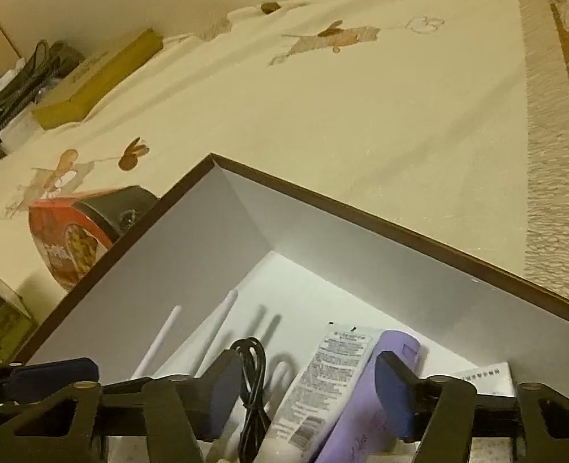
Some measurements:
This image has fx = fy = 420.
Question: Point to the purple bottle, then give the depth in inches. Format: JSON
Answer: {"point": [365, 410], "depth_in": 9.2}

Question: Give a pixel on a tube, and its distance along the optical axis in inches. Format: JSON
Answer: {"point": [325, 376], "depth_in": 10.5}

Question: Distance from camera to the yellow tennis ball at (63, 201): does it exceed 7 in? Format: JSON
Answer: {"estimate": null}

